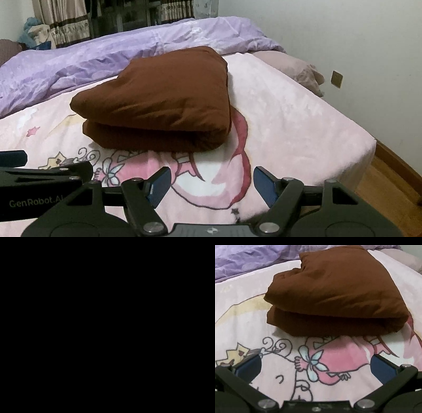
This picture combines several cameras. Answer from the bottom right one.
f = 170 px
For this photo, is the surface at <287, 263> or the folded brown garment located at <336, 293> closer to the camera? I'd say the folded brown garment located at <336, 293>.
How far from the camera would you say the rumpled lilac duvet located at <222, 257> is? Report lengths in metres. It's roughly 0.60 metres from the lens.
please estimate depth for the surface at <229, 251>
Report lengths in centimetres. It's about 71 centimetres away.
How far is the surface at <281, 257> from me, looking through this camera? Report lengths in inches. Around 26 inches.
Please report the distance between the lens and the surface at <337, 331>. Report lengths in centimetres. 33 centimetres.
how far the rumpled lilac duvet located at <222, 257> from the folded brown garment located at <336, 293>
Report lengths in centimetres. The distance is about 60 centimetres.
